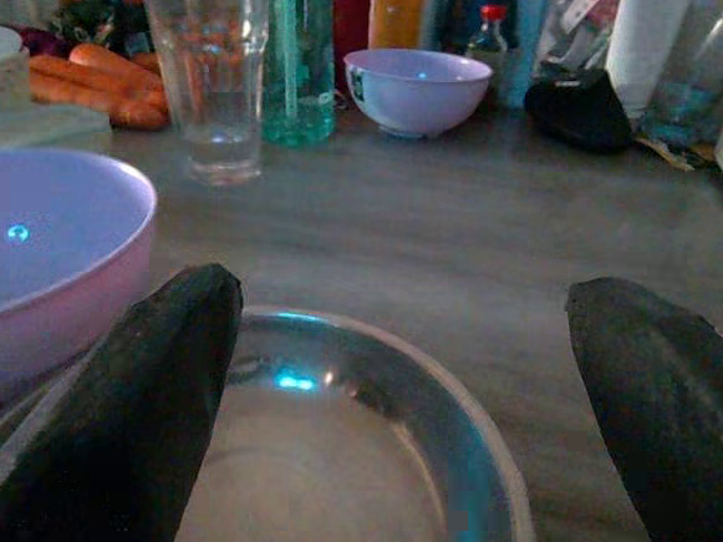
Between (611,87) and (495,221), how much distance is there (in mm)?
227

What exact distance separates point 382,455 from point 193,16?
0.882 feet

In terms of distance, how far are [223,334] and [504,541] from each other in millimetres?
91

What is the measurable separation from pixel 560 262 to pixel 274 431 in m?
0.194

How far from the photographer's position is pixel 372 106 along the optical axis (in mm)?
437

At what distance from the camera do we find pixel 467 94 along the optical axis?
421 mm

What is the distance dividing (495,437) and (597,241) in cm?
21.2

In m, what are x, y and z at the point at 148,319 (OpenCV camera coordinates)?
(-0.030, 0.007, 0.072)

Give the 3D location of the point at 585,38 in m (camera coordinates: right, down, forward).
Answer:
(0.216, -0.224, 0.476)

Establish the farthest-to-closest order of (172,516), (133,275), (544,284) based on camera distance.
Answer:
(544,284) → (133,275) → (172,516)

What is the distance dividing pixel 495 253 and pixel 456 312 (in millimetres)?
67

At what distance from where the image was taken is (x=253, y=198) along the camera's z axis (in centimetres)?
33.7

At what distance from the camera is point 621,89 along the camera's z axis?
464 mm

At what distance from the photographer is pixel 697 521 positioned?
0.208 ft

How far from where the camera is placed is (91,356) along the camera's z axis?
0.215ft

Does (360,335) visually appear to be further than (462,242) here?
No

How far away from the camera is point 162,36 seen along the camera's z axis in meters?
0.302

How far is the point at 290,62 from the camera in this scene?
0.384 metres

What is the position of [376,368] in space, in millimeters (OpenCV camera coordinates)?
(6, 35, 180)

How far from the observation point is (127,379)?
6.2 cm

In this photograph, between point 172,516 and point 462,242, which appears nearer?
point 172,516

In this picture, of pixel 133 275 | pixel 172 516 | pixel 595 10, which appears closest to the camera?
pixel 172 516

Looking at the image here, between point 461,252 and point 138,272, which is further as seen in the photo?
point 461,252
